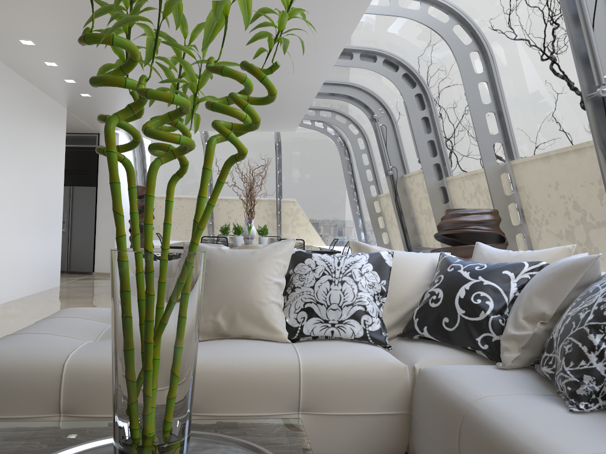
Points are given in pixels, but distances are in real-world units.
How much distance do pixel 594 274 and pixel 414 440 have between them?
3.12 feet

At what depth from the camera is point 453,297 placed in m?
2.42

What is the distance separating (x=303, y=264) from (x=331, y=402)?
0.76 meters

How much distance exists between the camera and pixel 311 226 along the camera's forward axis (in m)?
11.5

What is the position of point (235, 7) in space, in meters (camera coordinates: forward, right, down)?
(4.48, -0.58, -1.88)

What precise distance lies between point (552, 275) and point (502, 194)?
312 cm

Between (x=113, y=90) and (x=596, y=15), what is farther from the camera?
(x=113, y=90)

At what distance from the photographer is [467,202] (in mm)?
6031

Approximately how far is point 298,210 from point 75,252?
4703 millimetres

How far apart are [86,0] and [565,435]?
469 centimetres

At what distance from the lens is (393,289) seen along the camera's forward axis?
2.69 metres

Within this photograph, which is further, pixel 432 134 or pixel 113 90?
pixel 113 90

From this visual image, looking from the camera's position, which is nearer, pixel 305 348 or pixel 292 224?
pixel 305 348

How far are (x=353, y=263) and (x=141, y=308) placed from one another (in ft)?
5.48

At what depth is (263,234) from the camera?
8.46 meters

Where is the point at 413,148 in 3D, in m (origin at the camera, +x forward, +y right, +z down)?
(7.42, 1.57, -1.11)

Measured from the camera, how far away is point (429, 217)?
7336 mm

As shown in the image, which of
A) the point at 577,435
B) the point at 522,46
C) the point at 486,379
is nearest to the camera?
the point at 577,435

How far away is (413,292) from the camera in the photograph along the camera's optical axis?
106 inches

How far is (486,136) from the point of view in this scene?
4948 millimetres

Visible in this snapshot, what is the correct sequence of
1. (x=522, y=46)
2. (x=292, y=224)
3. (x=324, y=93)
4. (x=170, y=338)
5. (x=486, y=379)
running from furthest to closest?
(x=292, y=224), (x=324, y=93), (x=522, y=46), (x=486, y=379), (x=170, y=338)

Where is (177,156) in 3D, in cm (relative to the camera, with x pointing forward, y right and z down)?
(106, -25, -14)

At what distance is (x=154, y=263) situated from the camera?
3.41ft
